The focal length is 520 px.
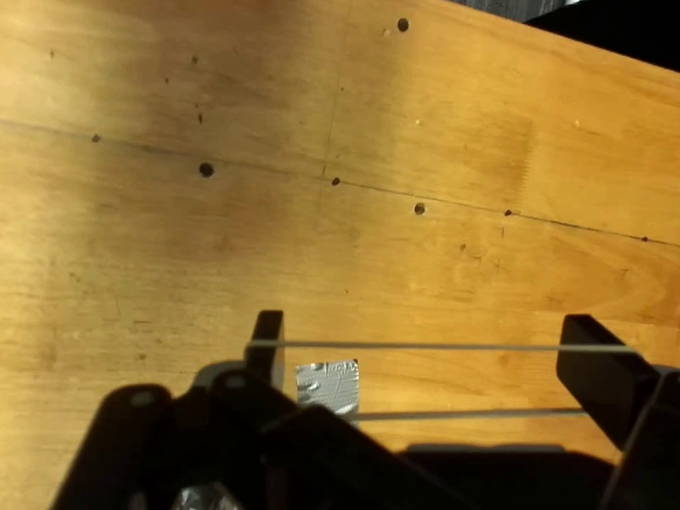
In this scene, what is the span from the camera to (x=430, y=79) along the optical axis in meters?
0.380

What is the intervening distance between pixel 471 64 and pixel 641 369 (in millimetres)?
311

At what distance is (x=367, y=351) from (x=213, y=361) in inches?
4.54

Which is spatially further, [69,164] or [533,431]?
[533,431]

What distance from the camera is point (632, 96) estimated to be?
0.438 m

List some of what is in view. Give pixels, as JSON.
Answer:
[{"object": "thin pale rubber band", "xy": [472, 413]}]

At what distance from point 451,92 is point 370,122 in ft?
0.224

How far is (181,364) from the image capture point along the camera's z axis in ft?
1.161

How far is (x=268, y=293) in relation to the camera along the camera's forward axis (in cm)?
36.6

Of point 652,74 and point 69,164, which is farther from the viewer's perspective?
point 652,74

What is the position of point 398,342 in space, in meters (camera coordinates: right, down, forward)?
(0.045, 0.068, 0.405)

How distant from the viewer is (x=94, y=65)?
310 mm

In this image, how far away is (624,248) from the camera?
45.9cm

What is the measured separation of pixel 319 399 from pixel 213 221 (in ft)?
0.509

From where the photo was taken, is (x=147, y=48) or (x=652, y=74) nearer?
(x=147, y=48)

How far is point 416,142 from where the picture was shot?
38.5 cm

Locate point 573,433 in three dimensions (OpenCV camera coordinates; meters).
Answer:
(0.210, 0.161, 0.473)

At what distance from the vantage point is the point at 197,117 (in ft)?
1.093
